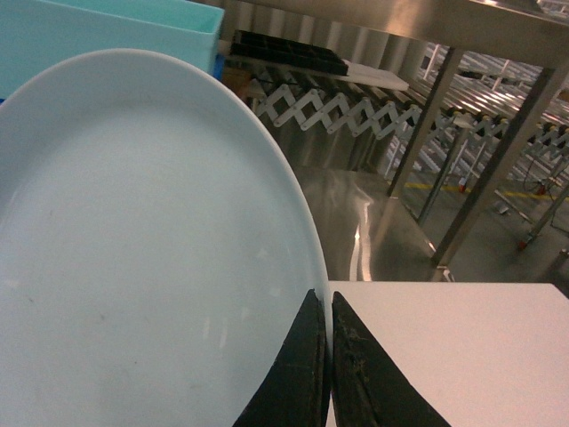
From where the camera sits, does pixel x=309, y=224 lie nearer than pixel x=190, y=54? True or false?

True.

What is the depth value of pixel x=130, y=68 in mm?

119

Tell me the distance from the camera to pixel x=416, y=104. Answer in mm.

1444

What's the distance from my viewpoint to pixel x=108, y=410 in mm?

123

Depth to pixel x=29, y=189, please. Answer in mm.

147

Pixel x=170, y=294 is how far from the camera in mm?

123

Tell me the distance between pixel x=130, y=68 and pixel x=309, y=224. Answer in mm.

82

Calculate the distance from pixel x=190, y=54 to pixel x=170, y=294. Answer in mm.

315

